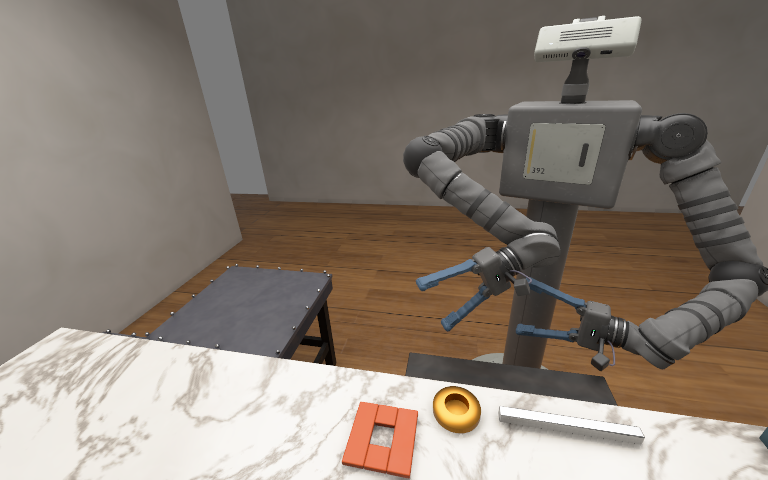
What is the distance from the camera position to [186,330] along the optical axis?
1232 mm

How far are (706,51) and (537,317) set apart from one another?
3283 millimetres

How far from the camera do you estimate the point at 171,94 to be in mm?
2374

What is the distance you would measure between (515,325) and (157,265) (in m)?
2.416

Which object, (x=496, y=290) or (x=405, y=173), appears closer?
(x=496, y=290)

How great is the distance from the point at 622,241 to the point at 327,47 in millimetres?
3409

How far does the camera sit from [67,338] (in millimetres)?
666

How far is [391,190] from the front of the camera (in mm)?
3896

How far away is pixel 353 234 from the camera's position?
10.692ft

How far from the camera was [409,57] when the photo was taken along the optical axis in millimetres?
3227

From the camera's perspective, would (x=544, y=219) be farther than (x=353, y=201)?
No

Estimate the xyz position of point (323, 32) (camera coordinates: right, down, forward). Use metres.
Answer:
(-0.618, -2.121, 3.288)

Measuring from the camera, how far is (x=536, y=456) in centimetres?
41.9

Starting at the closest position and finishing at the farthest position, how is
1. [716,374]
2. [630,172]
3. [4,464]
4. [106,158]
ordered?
[4,464] → [716,374] → [106,158] → [630,172]

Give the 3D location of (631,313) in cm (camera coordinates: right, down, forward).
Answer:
(155.6, 46.2, 202.3)

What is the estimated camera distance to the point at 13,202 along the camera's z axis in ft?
5.100

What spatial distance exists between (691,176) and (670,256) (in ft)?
7.947

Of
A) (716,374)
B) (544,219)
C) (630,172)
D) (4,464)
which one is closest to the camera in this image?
(4,464)

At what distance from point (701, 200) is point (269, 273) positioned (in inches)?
61.74

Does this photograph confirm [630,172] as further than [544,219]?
Yes

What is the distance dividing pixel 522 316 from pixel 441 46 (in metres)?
2.894

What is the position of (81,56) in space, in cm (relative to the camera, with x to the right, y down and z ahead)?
(-169.3, -102.7, 180.0)

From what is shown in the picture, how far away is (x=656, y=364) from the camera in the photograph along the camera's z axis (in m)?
0.626
